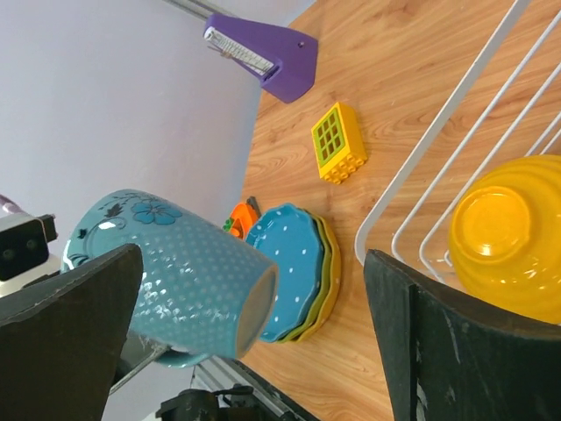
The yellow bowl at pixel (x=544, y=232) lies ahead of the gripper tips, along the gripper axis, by 0.06 meters.
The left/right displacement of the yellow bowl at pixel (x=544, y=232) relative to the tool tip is 0.18 meters right.
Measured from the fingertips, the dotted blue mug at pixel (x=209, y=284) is 0.05 meters away.
